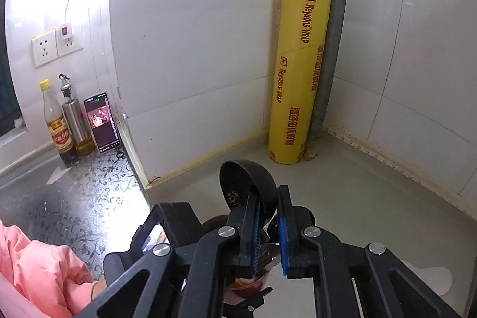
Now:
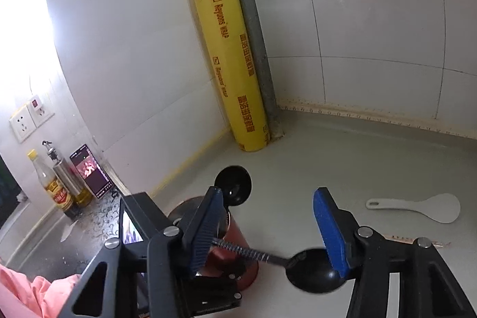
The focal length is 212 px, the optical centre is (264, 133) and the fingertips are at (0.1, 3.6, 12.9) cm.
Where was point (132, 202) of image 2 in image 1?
[170, 209]
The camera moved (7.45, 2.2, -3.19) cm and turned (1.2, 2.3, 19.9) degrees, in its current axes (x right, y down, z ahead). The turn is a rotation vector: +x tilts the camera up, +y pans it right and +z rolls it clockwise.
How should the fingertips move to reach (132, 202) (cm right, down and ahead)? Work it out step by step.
Same point in image 1: (170, 209)
Lens distortion: too large to triangulate
Depth ≈ 16.4 cm
Right of the camera ≈ -12.4 cm
Down from the camera ≈ 6.5 cm
From the fingertips = (right, down, depth) - fingertips = (-12.4, 6.5, 16.4) - (0.1, 3.6, 12.9) = (-12.5, 2.9, 3.5) cm
Between the fingers? no
